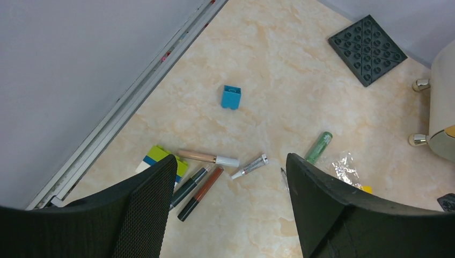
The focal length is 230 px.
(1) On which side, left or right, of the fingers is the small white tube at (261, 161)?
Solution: right
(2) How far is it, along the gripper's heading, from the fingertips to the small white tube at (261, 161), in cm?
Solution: 13.4 centimetres
